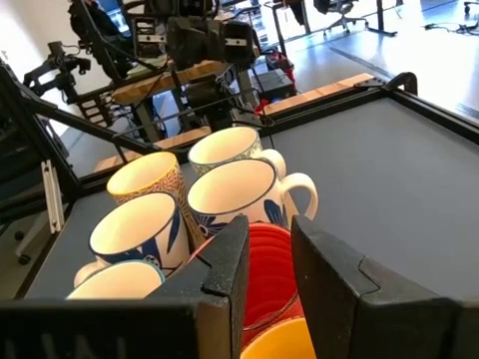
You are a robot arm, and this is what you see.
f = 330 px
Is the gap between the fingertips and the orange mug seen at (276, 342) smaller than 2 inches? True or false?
false
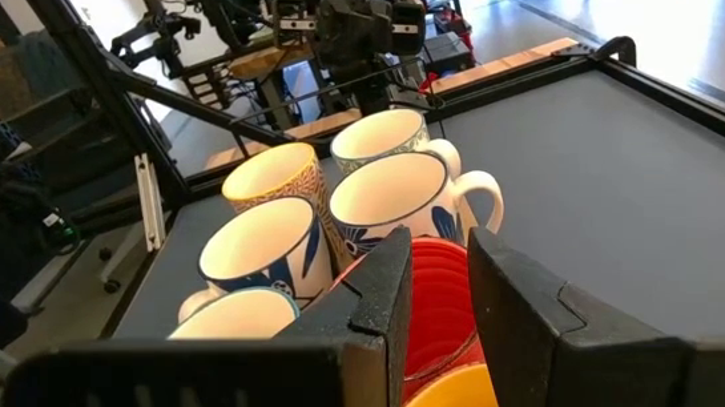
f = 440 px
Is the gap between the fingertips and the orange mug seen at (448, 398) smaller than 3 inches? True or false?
false
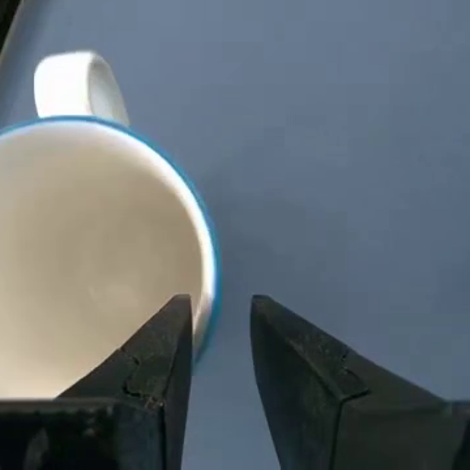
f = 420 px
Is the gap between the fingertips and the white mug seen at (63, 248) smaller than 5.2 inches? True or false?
true
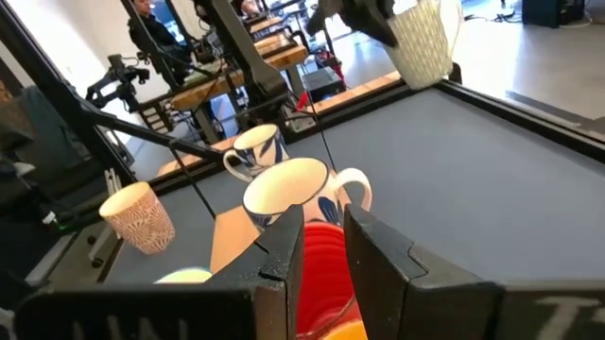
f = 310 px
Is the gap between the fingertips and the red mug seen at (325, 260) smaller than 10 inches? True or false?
true
